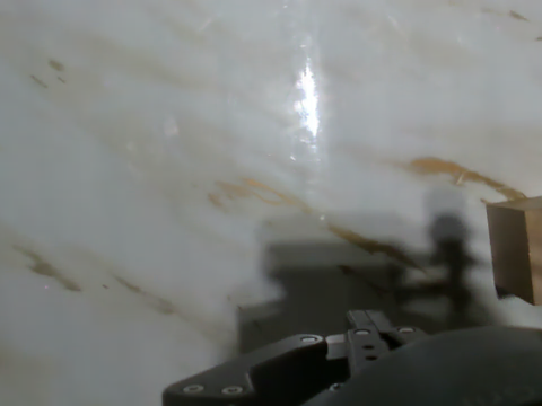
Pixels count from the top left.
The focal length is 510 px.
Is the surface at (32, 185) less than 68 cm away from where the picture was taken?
Yes
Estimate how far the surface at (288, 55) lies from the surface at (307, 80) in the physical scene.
Approximately 2.2 cm
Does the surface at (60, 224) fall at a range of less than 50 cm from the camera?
Yes
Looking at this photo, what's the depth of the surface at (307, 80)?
Approximately 35.8 cm
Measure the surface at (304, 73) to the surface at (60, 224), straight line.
Approximately 20.5 cm
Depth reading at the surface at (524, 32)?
Approximately 35.0 cm
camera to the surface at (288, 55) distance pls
Approximately 35.7 cm
